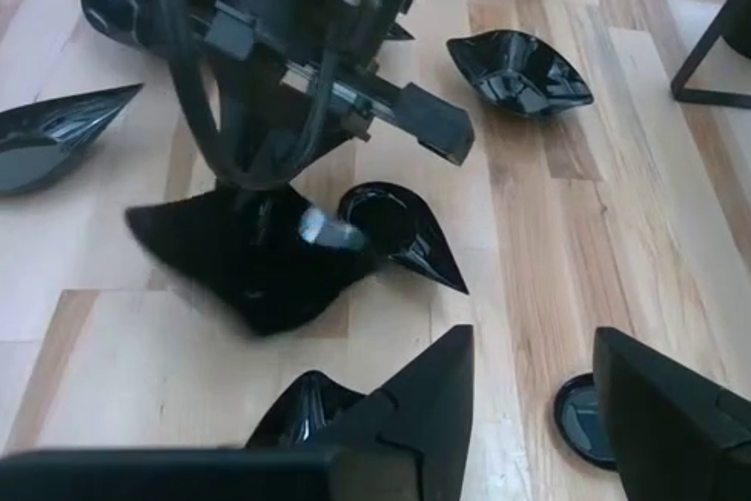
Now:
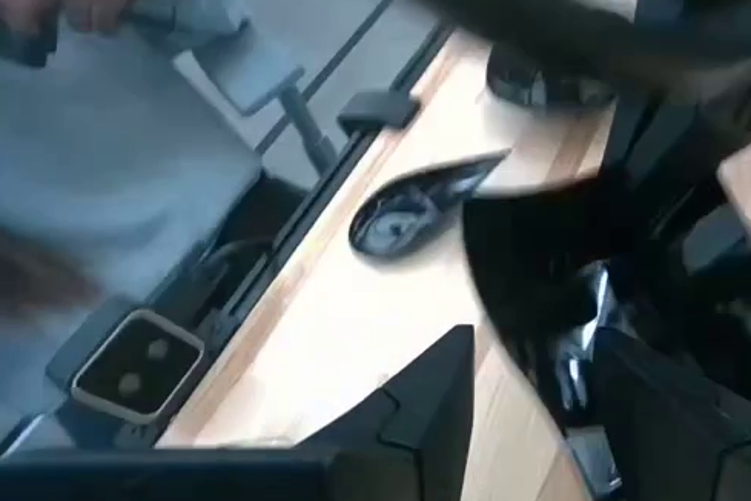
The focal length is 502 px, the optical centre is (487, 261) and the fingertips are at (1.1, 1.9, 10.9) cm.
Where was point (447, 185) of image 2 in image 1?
[80, 118]
